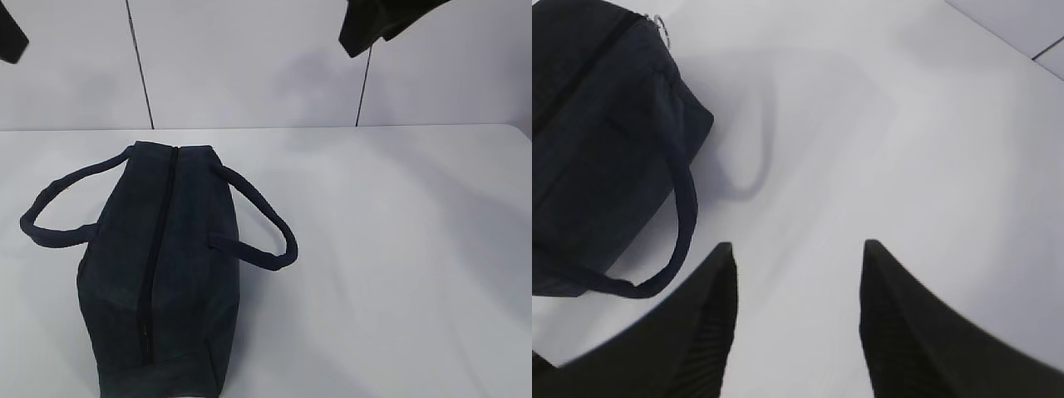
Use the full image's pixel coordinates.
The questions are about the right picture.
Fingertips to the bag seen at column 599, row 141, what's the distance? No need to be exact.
22 cm

